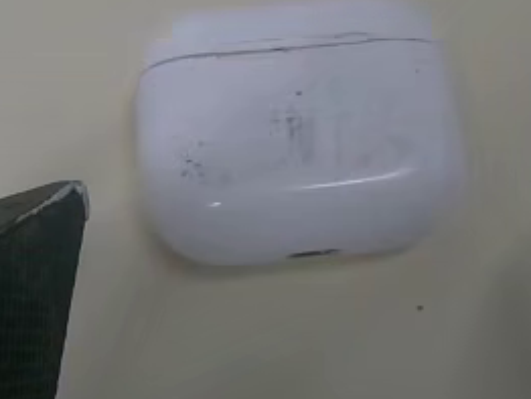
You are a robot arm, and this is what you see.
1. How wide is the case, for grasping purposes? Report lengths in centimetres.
about 4.4 centimetres
